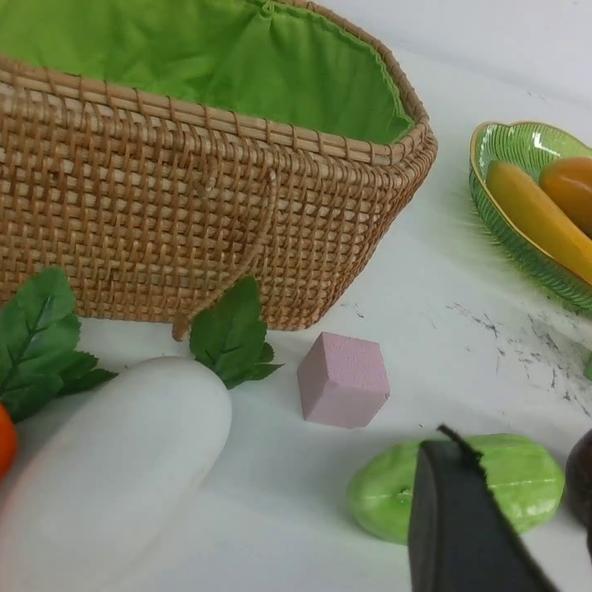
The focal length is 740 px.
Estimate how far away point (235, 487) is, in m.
0.35
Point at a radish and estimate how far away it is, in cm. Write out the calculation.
Position in the image: (114, 474)
Edge pixels: (52, 437), (163, 529)
Size in pixels = √((163 - 52)² + (529 - 437)²) = 144 px
Actual size ≈ 5.5 cm
Depth = focal length × actual size / size in pixels = 740 × 5.5 / 144 = 28.3 cm
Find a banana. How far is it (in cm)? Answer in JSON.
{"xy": [531, 210], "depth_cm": 55.4}
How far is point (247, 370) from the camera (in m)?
0.36
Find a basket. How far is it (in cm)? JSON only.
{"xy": [104, 179], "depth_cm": 31.7}
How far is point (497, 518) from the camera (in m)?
0.09
